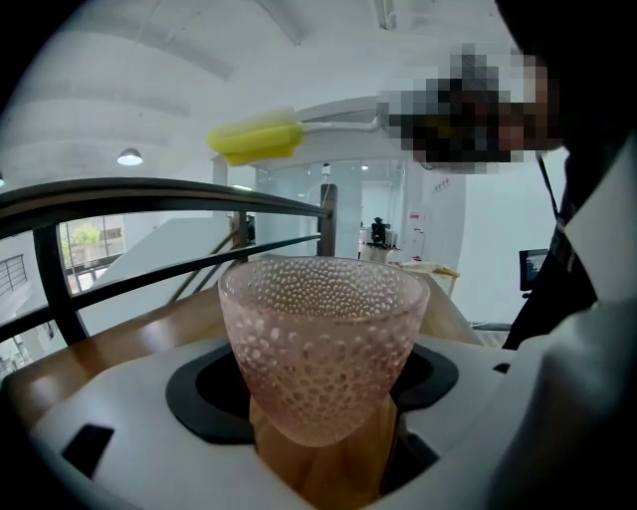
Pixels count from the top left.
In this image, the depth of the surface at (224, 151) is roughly 0.10m.
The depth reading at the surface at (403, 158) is 2.55m.
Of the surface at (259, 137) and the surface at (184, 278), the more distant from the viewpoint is the surface at (184, 278).
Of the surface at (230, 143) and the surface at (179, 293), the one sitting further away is the surface at (179, 293).
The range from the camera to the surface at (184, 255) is 1.48m.
